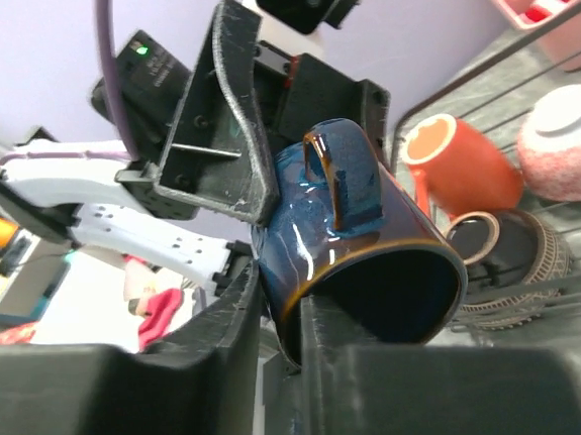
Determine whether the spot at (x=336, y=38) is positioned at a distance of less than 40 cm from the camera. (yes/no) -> No.
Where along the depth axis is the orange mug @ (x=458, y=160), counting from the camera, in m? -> Around 0.353 m.
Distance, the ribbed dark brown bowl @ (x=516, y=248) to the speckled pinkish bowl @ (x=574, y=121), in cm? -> Around 11.5 cm.
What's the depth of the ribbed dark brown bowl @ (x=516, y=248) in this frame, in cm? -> Around 30.2 cm.
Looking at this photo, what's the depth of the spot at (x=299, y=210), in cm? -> Around 12.8 cm.
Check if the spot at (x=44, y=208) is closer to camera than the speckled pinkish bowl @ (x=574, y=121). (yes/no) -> No.
